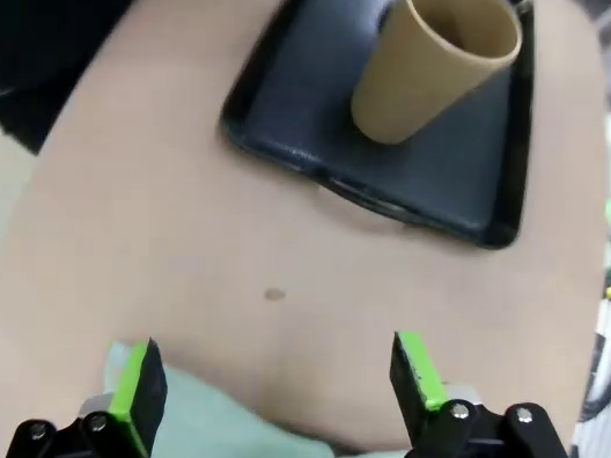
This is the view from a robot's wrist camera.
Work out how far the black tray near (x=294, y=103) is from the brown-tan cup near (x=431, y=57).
approx. 16.4 centimetres

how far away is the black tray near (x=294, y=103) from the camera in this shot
approx. 37.3 centimetres

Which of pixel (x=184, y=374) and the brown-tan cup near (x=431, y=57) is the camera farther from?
pixel (x=184, y=374)

